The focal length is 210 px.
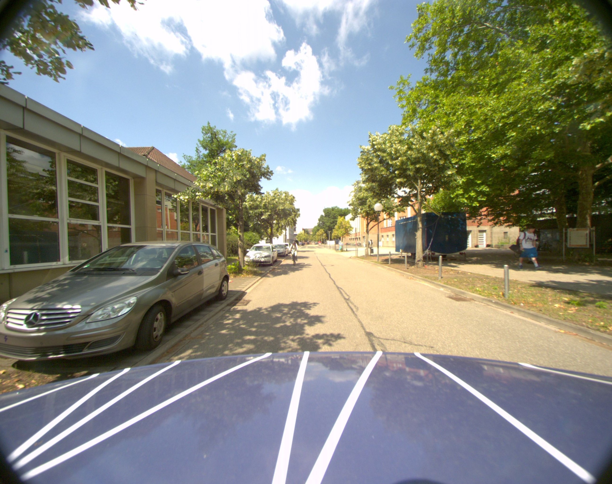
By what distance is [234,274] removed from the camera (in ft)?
33.6

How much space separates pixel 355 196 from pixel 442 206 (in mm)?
7352

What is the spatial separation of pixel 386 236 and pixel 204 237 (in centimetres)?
3743

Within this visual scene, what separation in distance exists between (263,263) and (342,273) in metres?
5.14

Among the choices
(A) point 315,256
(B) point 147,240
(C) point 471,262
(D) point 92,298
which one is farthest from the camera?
(A) point 315,256

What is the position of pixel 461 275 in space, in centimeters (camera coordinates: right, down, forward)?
(632, 126, 879)

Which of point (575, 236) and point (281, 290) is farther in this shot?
point (575, 236)

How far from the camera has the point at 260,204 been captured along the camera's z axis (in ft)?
60.4

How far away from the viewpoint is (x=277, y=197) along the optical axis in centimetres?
1905

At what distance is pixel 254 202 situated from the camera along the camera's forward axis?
18.2 metres

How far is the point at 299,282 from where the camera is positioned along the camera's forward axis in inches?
348

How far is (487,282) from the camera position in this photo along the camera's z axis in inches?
281

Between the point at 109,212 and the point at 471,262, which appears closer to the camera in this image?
the point at 471,262

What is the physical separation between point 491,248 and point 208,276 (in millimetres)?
34826

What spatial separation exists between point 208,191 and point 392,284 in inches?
302

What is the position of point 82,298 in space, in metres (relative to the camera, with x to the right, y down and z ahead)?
(-3.00, 0.72, 2.87)

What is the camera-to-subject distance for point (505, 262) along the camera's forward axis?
11.6 m

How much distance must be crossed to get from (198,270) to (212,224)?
1227 centimetres

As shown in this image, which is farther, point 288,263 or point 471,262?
point 288,263

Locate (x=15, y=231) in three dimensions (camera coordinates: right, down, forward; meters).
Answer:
(-6.78, -0.30, 4.99)

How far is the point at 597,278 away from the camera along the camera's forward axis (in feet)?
23.0

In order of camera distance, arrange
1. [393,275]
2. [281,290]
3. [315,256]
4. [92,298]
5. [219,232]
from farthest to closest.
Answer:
[315,256] → [219,232] → [393,275] → [281,290] → [92,298]

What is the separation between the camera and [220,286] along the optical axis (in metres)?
5.65
